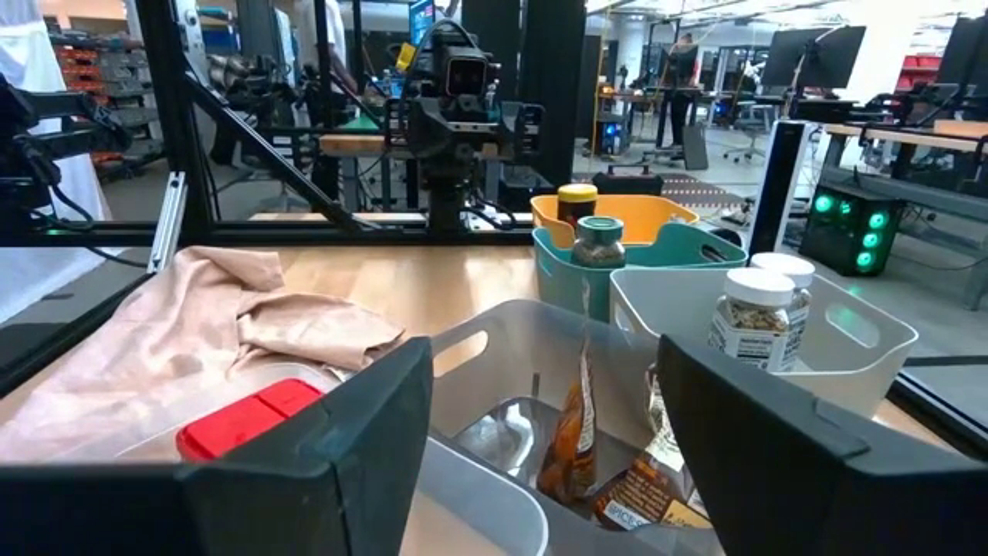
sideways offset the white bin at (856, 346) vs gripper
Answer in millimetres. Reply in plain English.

The horizontal offset in the image from the tool tip to the white bin at (856, 346) is 277 mm to the right.

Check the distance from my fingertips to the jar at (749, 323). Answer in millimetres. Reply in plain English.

From the end effector fingertips to the jar at (749, 323) it is 297 mm.

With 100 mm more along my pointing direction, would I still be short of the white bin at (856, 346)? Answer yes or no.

Yes

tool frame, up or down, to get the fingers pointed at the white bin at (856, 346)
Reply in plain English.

In the tool frame, the vertical direction toward the white bin at (856, 346) is down.

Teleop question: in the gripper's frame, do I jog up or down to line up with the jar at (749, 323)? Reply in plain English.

For pointing at the jar at (749, 323), the required vertical shift in the gripper frame is down.

